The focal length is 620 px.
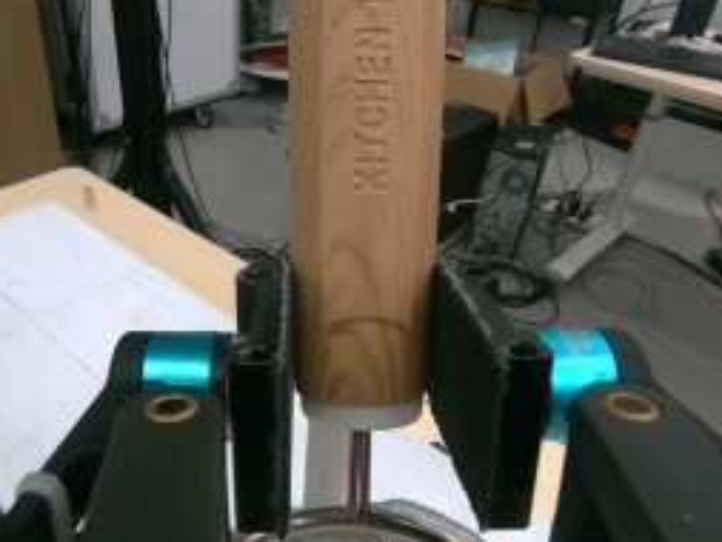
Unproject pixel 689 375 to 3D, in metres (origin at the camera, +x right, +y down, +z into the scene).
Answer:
(0.769, 0.247, 1.542)

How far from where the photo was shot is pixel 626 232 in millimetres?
2057

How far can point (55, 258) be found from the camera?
0.61 metres

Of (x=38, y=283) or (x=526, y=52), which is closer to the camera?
(x=38, y=283)

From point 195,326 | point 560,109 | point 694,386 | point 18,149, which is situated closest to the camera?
point 195,326

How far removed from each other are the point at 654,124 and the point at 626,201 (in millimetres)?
282

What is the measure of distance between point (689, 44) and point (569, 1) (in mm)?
1257

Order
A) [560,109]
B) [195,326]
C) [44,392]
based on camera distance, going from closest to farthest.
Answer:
[44,392]
[195,326]
[560,109]

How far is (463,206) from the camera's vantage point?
177.6 cm

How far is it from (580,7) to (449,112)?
3.643 ft

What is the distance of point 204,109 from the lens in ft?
8.34

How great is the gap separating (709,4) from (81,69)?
1.60m

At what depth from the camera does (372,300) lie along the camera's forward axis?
0.322 feet

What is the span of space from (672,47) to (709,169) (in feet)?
1.25

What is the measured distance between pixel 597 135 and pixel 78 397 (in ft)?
8.66

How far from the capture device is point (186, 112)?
8.329 feet

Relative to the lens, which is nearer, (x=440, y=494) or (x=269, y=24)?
(x=440, y=494)

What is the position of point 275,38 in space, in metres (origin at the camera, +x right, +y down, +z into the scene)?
(-0.400, -1.072, 2.853)

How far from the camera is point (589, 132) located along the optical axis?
8.985 feet

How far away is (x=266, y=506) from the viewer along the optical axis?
75 millimetres

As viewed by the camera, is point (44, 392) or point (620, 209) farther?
point (620, 209)

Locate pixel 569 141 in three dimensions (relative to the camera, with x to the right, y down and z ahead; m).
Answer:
(0.844, -0.531, 2.654)

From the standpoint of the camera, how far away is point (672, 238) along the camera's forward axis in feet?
6.75
